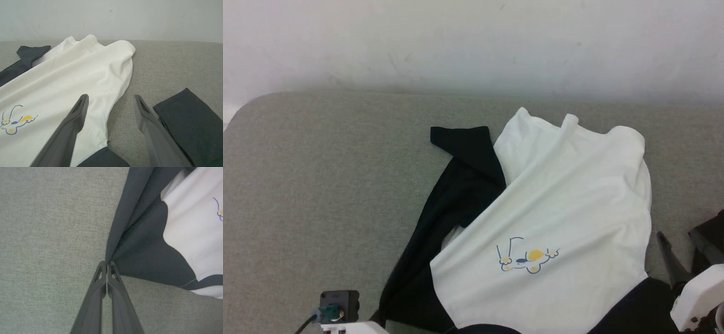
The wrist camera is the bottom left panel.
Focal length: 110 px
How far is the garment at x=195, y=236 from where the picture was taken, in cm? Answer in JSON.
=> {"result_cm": 13.4}
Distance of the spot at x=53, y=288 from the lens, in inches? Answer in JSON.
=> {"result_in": 5.0}
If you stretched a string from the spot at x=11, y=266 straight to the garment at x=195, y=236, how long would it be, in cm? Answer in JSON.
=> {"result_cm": 21.1}
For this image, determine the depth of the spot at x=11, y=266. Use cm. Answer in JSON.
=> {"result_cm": 12.1}
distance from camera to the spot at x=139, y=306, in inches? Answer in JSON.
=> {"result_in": 5.3}
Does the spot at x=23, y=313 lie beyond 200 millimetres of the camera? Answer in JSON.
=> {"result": false}
